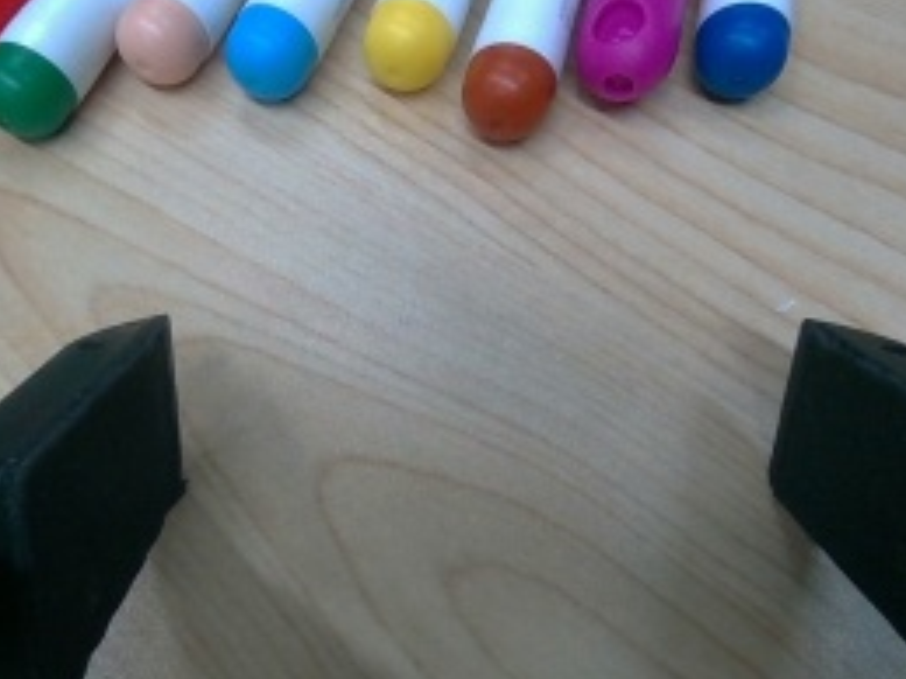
How far does the blue cap at pixel 271,40 lie from the point of view of this shot, in cm?
Answer:
12.3
Before I do anything, I need to know how wide the blue cap at pixel 271,40 is. [cm]
Answer:
1.4
